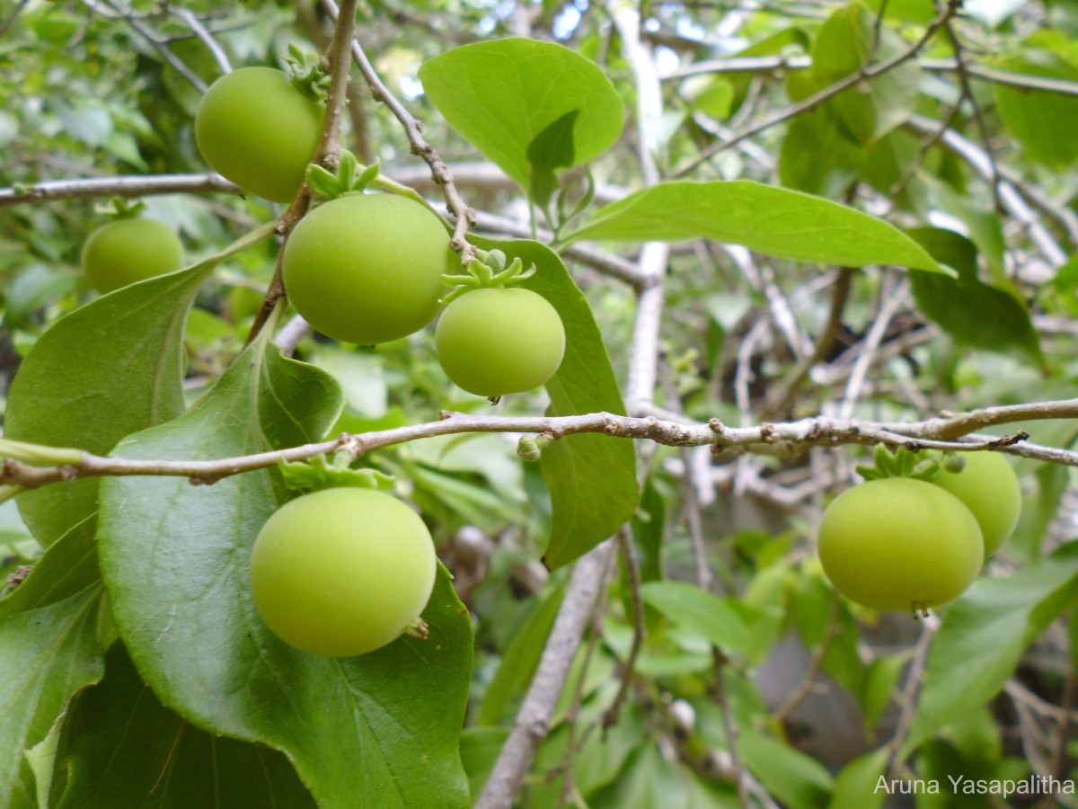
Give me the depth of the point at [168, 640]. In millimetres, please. 125
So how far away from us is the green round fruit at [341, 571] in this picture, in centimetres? 12.0
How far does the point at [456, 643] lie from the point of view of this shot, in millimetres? 141
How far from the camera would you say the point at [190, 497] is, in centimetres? 13.6
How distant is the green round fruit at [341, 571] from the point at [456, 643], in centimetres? 2.8
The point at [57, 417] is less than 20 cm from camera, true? yep
